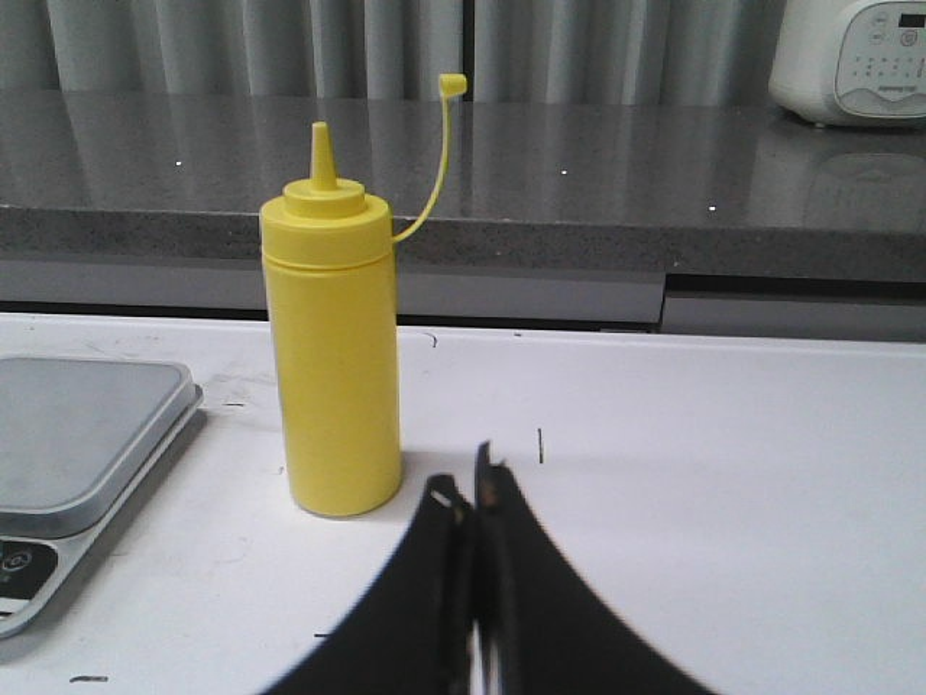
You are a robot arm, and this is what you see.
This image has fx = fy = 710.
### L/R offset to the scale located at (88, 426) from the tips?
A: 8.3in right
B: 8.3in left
B: 8.3in left

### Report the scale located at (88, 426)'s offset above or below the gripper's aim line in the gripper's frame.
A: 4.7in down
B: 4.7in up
A: 4.7in down

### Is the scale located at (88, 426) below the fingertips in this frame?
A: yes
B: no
B: no

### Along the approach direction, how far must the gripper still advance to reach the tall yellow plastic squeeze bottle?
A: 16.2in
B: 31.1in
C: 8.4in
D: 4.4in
C: 8.4in

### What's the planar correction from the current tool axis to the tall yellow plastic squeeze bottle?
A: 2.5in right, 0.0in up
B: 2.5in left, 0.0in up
B: 2.5in left, 0.0in up

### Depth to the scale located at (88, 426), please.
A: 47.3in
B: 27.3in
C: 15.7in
C: 15.7in

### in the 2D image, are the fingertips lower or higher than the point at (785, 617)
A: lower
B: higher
B: higher

